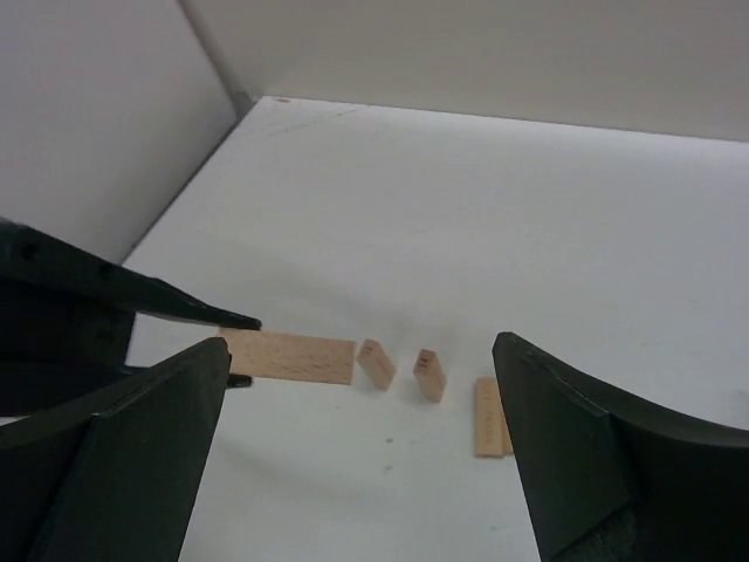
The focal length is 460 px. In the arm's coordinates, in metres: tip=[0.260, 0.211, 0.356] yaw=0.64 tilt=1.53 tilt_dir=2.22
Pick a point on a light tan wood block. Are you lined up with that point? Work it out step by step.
Light tan wood block: pixel (261, 354)
Going straight down, the gripper lands at: (473, 526)
Error right in the picture ≈ -0.080 m
Error up in the picture ≈ 0.047 m
Picture right, in the arm's axes = (cos(yaw), sin(yaw)) = (cos(0.64), sin(0.64)) = (0.802, 0.597)
Picture up, in the arm's axes = (-sin(yaw), cos(yaw)) = (-0.597, 0.802)
Move = error right × picture right + error up × picture up = -0.080 × (0.802, 0.597) + 0.047 × (-0.597, 0.802) = (-0.092, -0.010) m
New position = tip + move = (0.260, 0.211) + (-0.092, -0.010) = (0.168, 0.201) m
Length of the move = √((-0.092)² + (-0.010)²) = 0.093 m
Lined up (within 0.02 m)? 0.093 ≥ 0.02, so no
